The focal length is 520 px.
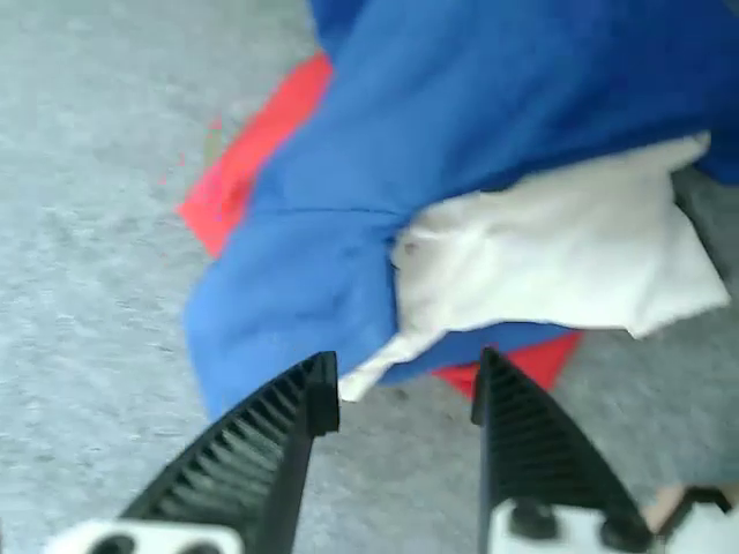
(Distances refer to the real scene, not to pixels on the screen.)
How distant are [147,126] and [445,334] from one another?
0.674ft

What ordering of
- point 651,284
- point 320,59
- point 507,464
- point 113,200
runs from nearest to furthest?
1. point 507,464
2. point 651,284
3. point 320,59
4. point 113,200

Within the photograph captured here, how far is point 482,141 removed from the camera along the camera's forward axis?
0.173 m

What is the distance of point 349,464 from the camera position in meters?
0.291

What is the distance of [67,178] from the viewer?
12.58 inches

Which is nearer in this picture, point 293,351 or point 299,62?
point 293,351

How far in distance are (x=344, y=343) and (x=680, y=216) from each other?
14.6 cm

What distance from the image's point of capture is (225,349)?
0.752 feet

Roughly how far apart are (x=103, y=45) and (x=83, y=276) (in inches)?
5.40

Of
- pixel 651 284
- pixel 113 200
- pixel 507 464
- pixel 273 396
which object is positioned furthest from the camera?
pixel 113 200

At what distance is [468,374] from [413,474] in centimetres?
7.8

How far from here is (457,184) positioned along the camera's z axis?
17.6 centimetres

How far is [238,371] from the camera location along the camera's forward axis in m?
0.229

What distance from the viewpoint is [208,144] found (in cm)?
28.8

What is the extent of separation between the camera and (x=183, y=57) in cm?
28.6

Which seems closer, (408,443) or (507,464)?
(507,464)

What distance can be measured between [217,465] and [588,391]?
20.6 centimetres

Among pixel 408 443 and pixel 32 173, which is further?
pixel 32 173

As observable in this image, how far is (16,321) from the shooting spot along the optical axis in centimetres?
34.6

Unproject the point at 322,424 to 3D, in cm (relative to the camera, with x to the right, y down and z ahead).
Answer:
(-1.0, 3.4, 12.0)

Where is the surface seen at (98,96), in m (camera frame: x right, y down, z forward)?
(-0.157, -0.106, 0.306)

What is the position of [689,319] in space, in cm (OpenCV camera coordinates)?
(14.2, 1.8, 23.1)

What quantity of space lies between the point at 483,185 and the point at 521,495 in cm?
11.9
